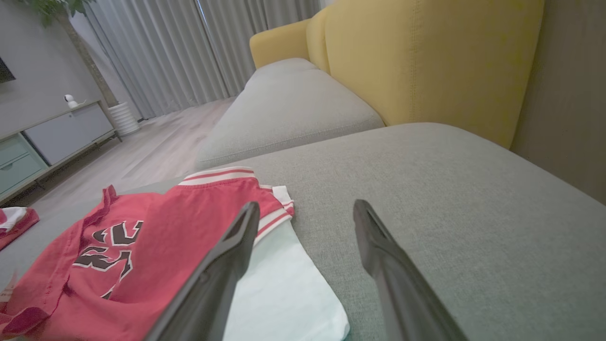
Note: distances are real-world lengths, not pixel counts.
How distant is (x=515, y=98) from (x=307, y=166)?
1.810 ft

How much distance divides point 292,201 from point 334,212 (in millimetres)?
54

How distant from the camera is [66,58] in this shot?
244.6 cm

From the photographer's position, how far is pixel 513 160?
302mm

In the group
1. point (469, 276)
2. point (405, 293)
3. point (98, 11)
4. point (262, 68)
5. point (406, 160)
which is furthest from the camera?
point (98, 11)

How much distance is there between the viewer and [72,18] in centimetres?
252.1

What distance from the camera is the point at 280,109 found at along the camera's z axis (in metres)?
0.750

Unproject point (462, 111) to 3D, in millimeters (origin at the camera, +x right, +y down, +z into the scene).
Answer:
(370, -182, 536)

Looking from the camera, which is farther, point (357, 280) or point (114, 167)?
point (114, 167)

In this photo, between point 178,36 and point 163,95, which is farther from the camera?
point 163,95

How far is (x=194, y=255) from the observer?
22.5 centimetres

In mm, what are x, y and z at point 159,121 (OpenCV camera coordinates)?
(-1987, -948, 3188)

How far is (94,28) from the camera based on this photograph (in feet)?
9.469

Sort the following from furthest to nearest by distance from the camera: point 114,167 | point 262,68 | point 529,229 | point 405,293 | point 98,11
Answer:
point 98,11
point 262,68
point 114,167
point 529,229
point 405,293

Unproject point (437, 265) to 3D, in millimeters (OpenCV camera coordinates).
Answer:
(111, 63, 192)

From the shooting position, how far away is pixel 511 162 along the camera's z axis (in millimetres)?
296

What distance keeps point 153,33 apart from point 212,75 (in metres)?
0.871

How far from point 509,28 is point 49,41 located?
12.447 ft

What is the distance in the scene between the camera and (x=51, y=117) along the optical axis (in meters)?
1.880

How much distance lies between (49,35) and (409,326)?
3.875 meters

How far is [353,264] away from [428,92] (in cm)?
48.1

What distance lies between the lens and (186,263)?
223 millimetres

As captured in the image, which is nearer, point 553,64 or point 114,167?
point 553,64
